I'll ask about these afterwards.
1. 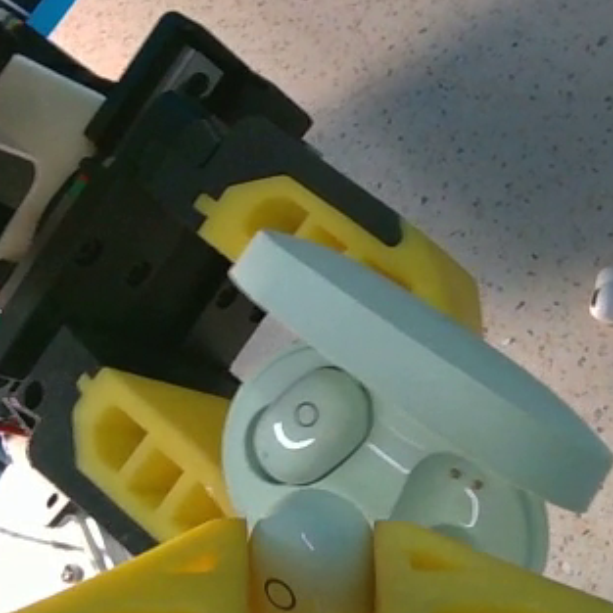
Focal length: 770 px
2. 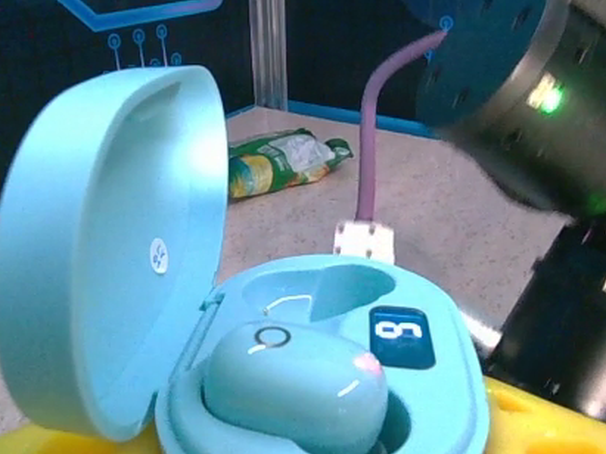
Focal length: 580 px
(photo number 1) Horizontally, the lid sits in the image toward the right.
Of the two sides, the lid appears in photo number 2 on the left.
